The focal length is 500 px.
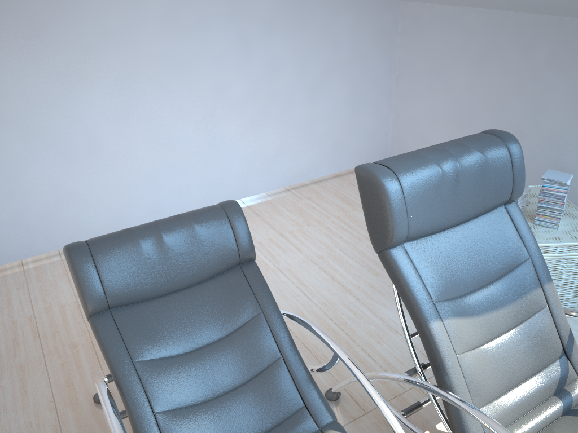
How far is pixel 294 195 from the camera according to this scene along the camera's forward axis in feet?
14.5

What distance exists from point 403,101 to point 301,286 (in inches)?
89.8

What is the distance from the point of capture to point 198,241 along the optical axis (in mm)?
2091

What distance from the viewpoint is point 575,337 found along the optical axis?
9.07 ft

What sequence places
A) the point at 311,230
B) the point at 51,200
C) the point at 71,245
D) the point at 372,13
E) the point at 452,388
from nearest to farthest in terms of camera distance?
the point at 452,388 < the point at 71,245 < the point at 51,200 < the point at 311,230 < the point at 372,13

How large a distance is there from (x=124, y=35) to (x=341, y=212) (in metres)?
2.08

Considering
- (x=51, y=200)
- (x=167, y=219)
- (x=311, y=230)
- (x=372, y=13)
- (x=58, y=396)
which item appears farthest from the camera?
(x=372, y=13)

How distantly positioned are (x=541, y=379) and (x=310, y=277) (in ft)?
5.37

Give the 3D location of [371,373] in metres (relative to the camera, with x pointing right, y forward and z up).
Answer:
(0.34, 2.06, -0.65)

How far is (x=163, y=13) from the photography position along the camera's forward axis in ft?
11.1

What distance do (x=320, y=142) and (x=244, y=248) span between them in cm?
253

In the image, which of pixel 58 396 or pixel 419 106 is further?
pixel 419 106

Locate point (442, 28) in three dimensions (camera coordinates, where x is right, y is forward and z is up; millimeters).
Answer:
(1237, 4027, 1515)

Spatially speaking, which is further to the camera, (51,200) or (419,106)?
(419,106)

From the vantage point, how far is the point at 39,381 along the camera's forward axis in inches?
102

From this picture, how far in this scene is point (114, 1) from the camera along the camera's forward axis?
3.19m

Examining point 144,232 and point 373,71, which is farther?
point 373,71

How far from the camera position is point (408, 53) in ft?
14.5

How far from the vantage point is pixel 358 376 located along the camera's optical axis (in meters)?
1.70

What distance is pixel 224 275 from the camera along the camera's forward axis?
7.03ft

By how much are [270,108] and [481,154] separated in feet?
7.99

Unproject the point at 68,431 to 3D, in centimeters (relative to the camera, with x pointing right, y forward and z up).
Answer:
(-102, 231, -99)

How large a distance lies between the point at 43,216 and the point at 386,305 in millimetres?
2418
